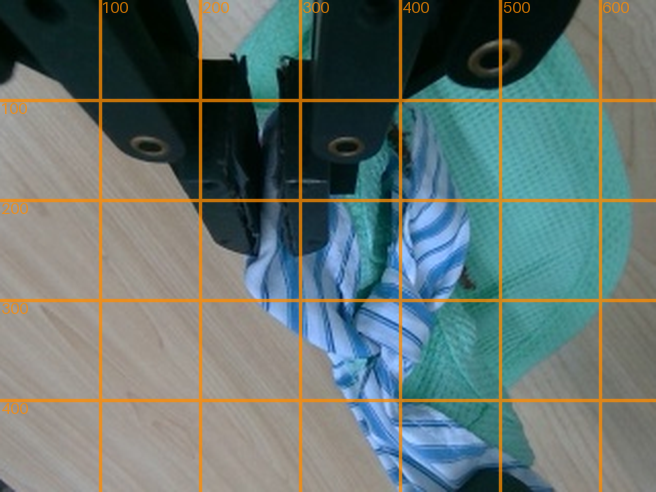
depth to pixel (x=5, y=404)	0.297 metres
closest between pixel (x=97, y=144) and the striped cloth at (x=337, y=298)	the striped cloth at (x=337, y=298)
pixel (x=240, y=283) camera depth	0.213 metres
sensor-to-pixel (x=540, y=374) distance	0.206 metres
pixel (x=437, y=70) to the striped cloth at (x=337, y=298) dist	0.051 metres
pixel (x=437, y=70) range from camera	0.063 metres
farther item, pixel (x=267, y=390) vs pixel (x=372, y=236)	pixel (x=267, y=390)
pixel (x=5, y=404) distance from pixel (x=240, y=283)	0.218 metres
